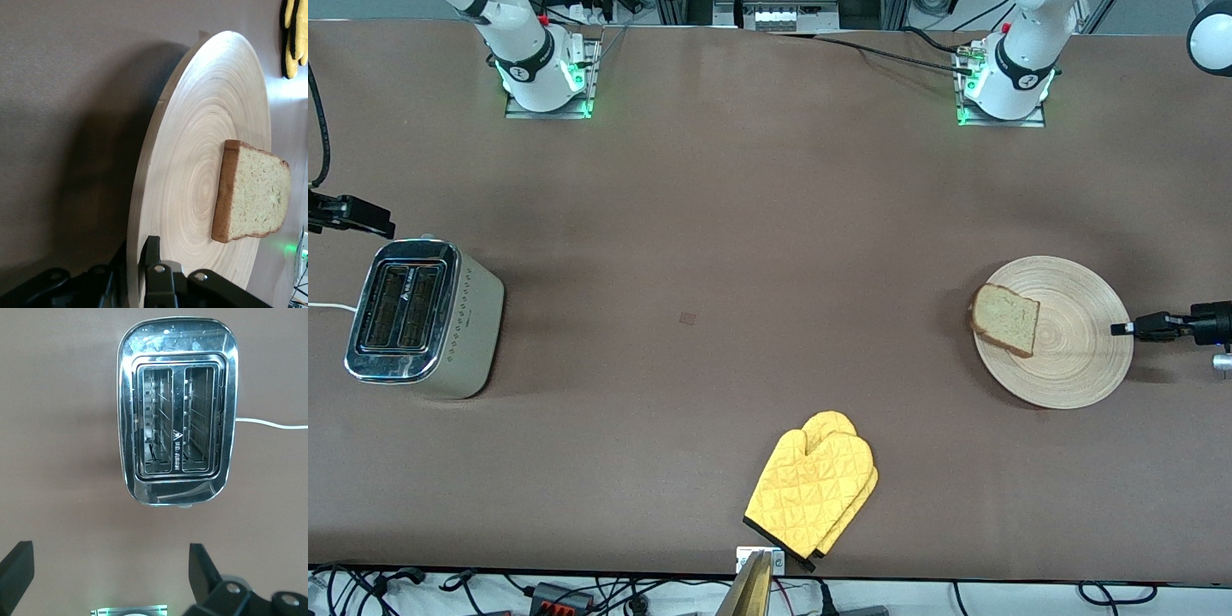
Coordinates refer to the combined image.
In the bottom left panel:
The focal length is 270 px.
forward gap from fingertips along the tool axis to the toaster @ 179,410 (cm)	19.2
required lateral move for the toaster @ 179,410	right
